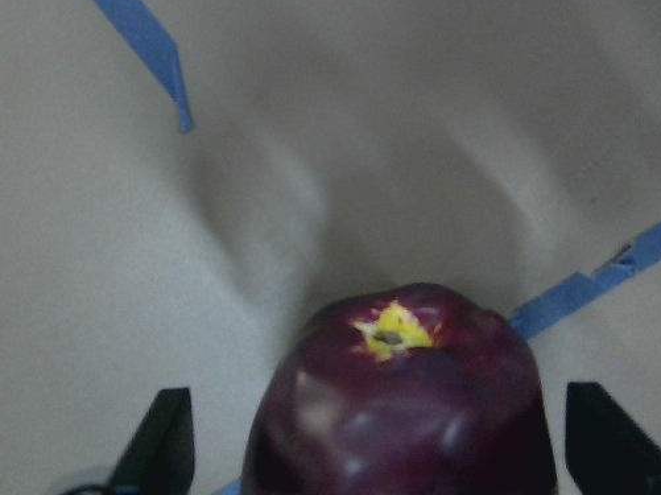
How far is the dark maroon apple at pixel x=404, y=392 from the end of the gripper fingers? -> About 1.1in.
